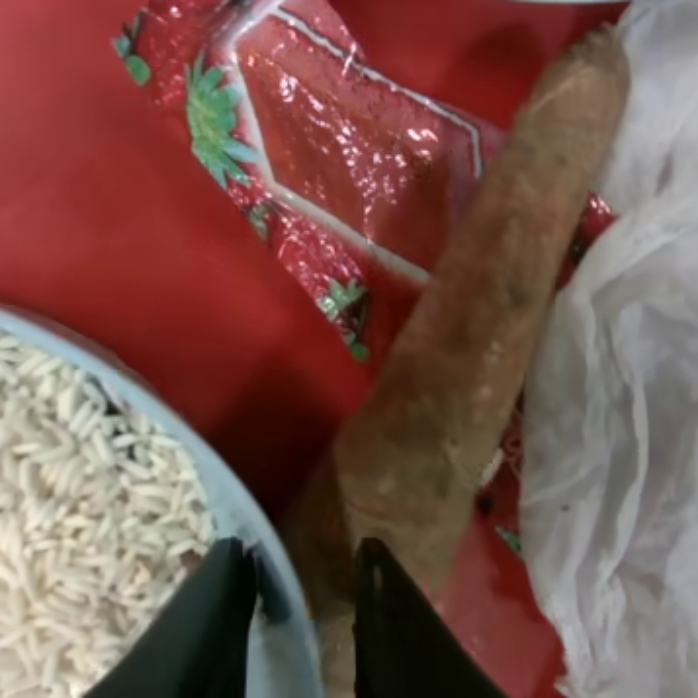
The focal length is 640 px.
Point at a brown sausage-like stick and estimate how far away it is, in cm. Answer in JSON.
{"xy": [393, 483], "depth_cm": 10.3}
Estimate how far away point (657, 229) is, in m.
0.104
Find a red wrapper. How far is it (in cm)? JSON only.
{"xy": [341, 157], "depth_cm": 10.5}
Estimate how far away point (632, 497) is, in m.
0.116
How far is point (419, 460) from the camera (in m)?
0.103
